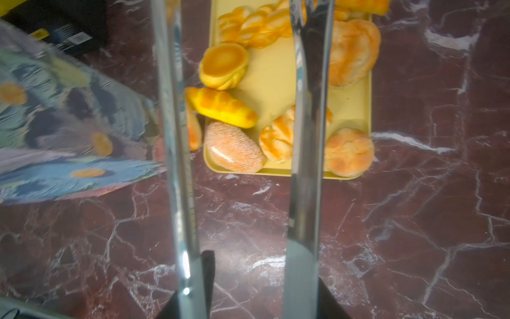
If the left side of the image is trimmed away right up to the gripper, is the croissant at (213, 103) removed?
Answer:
yes
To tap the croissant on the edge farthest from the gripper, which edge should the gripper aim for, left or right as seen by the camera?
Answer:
left
